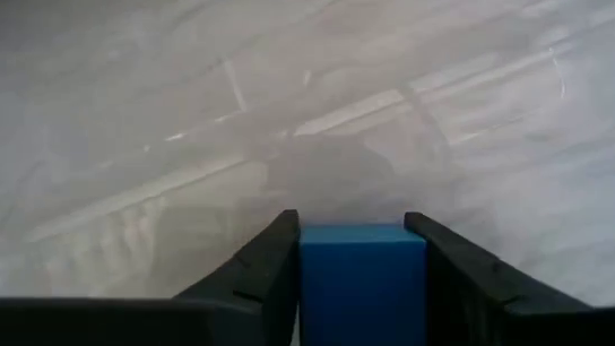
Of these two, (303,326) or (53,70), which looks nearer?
(303,326)

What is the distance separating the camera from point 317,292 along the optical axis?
8.2 centimetres

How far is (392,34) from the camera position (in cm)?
11.4

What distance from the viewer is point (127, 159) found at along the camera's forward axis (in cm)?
11.6

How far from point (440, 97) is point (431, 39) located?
0.019 m

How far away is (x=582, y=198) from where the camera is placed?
4.47 inches

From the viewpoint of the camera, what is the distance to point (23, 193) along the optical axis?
0.116m

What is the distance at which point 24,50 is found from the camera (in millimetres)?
116

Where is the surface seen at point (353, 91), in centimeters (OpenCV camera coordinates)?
(1.4, -2.6, 11.5)

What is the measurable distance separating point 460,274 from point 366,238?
2.4 centimetres

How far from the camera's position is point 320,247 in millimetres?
82

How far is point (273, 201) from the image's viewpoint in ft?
0.377

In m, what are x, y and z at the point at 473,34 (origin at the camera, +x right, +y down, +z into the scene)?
(0.052, -0.044, 0.114)

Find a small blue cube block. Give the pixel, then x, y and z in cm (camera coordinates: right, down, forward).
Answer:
(362, 290), at (1.2, 2.6, 8.2)

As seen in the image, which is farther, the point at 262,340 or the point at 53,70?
the point at 53,70

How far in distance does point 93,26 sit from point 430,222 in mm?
119

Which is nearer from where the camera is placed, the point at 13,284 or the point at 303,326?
the point at 303,326

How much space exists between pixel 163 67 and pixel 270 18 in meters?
0.037
